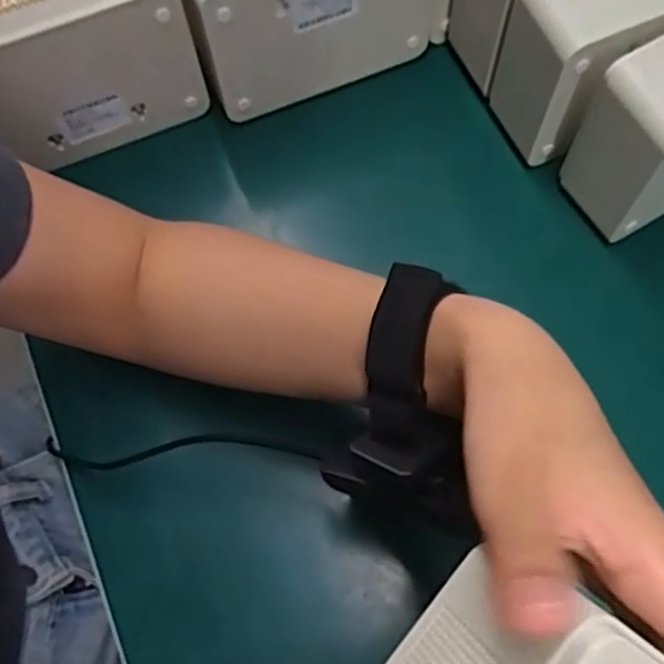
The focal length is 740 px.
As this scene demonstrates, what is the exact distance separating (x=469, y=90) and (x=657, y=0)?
0.129 m

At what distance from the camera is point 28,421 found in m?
0.520

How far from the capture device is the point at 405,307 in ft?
0.911

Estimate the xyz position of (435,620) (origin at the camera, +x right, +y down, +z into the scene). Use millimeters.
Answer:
(31, 86, 213)

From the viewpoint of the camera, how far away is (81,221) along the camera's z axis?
33.2 cm

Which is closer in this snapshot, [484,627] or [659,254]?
[484,627]

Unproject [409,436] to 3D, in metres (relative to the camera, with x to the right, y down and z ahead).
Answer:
(0.031, 0.042, 0.294)

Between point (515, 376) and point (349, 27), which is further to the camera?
point (349, 27)

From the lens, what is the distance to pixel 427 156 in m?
0.490

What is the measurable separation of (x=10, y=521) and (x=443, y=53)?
0.399 metres

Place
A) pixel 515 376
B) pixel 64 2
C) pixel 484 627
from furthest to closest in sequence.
pixel 64 2 → pixel 515 376 → pixel 484 627

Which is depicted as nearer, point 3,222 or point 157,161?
point 3,222

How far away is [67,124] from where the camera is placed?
455 mm

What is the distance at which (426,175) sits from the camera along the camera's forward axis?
0.489m

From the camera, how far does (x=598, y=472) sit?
8.34 inches

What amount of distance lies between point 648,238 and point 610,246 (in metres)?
0.024

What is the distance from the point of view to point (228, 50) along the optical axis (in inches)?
17.21

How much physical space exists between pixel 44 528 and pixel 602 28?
0.417 m

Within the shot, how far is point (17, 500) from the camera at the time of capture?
0.450 metres

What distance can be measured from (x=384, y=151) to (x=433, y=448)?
0.261 metres

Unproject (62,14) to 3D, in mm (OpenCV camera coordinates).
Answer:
(-135, -158, 398)

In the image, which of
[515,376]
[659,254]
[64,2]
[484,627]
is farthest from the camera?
[659,254]

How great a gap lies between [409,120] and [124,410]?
0.843 ft
